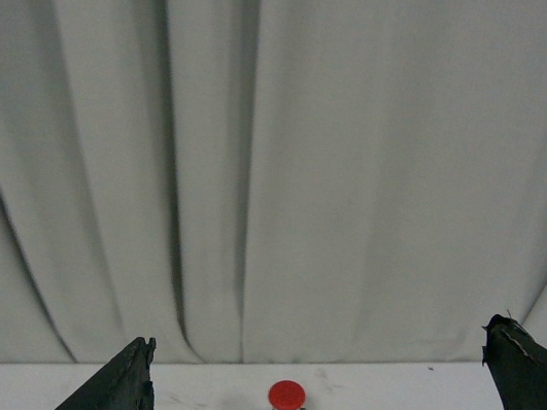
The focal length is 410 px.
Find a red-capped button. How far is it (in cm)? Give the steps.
Pixel: (286, 396)
Edges: (269, 396), (305, 396)
Size in the image = 305 − 269 = 36 px
True size ≈ 3.6 cm
Depth = focal length × true size / size in the image = 410 × 3.6 / 36 = 41.0 cm
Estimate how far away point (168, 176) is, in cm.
39.1
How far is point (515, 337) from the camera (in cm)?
9.0
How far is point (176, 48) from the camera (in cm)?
32.2
